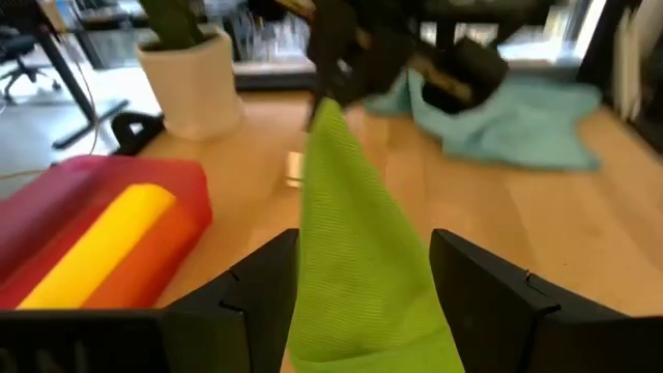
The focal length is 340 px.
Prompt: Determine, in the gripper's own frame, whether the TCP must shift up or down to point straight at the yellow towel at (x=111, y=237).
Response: Shift down.

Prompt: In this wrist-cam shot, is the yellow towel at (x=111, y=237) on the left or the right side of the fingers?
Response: Left, as far as I can tell.

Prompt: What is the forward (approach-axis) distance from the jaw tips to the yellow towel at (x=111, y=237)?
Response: Looks like 17 cm.

